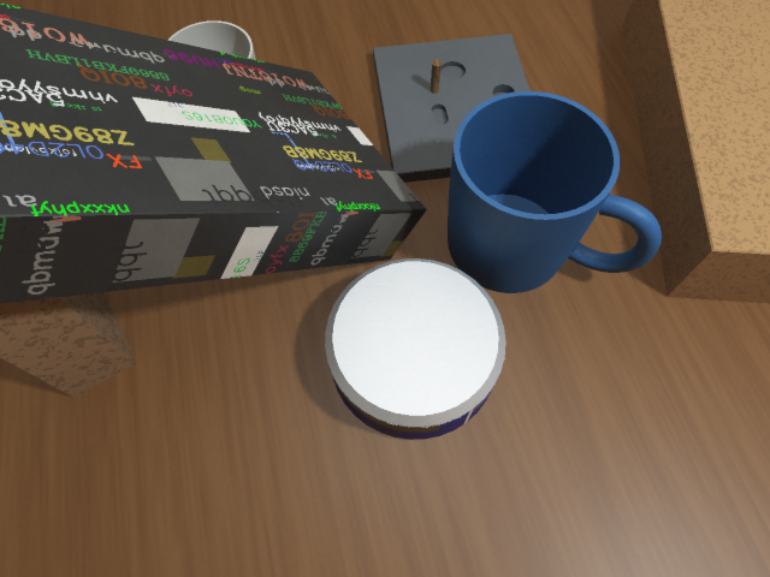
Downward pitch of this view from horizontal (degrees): 63
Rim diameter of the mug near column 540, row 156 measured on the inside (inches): 3
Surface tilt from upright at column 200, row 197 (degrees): 52
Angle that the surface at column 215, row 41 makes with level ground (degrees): 86
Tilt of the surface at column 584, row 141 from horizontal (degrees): 89
